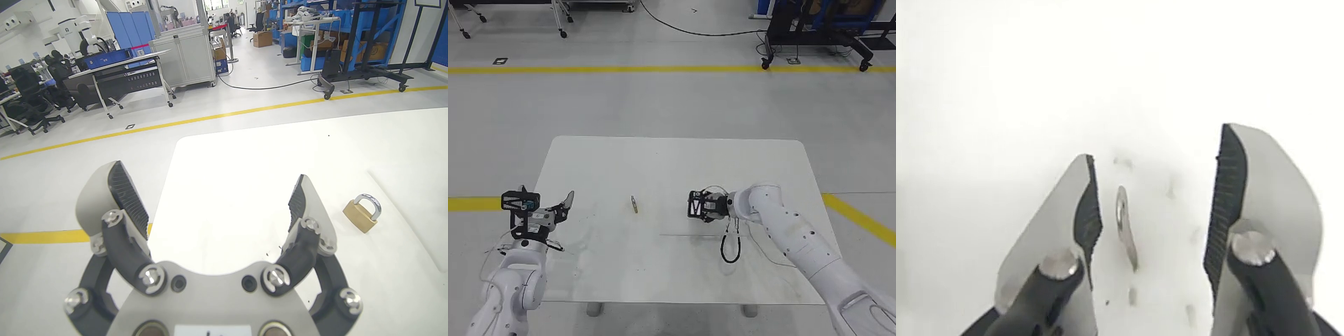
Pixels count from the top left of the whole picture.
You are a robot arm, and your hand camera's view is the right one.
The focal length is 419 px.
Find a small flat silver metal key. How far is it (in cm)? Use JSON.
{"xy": [1126, 227], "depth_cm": 15.5}
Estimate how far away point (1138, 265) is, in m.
0.155
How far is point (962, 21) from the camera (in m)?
0.150
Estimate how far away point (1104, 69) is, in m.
0.161
